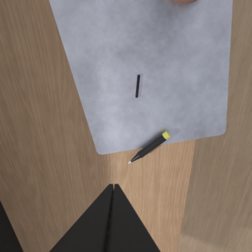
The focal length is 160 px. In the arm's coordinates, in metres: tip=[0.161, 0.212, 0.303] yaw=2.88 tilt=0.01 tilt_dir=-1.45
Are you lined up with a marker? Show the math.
Marker: at (151, 146)
Where the gripper would land: (123, 104)
Gap right in the image ≈ 0.072 m
Gap up in the image ≈ -0.105 m
Image right, in the arm's axes = (cos(yaw), sin(yaw)) = (cos(2.88), sin(2.88)) = (-0.966, 0.259)
Image up, in the arm's axes = (-sin(yaw), cos(yaw)) = (-0.259, -0.966)
Move = gap right * image right + gap up * image up = 0.072 * (-0.966, 0.259) + (-0.105) * (-0.259, -0.966) = (-0.042, 0.120) m
New position = tip + move = (0.161, 0.212) + (-0.042, 0.120) = (0.119, 0.332) m
Distance to move = sqrt((-0.042)^2 + 0.120^2) = 0.127 m
Lined up (within 0.02 m)? 0.127 >= 0.02, so no
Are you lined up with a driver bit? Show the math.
Driver bit: at (138, 86)
Where the gripper would land: (123, 104)
Gap right in the image ≈ 0.034 m
Gap up in the image ≈ 0.042 m
Image right, in the arm's axes = (cos(yaw), sin(yaw)) = (cos(2.88), sin(2.88)) = (-0.966, 0.259)
Image up, in the arm's axes = (-sin(yaw), cos(yaw)) = (-0.259, -0.966)
Move = gap right * image right + gap up * image up = 0.034 * (-0.966, 0.259) + 0.042 * (-0.259, -0.966) = (-0.044, -0.032) m
New position = tip + move = (0.161, 0.212) + (-0.044, -0.032) = (0.117, 0.180) m
Distance to move = sqrt((-0.044)^2 + (-0.032)^2) = 0.054 m
Lined up (within 0.02 m)? 0.054 >= 0.02, so no
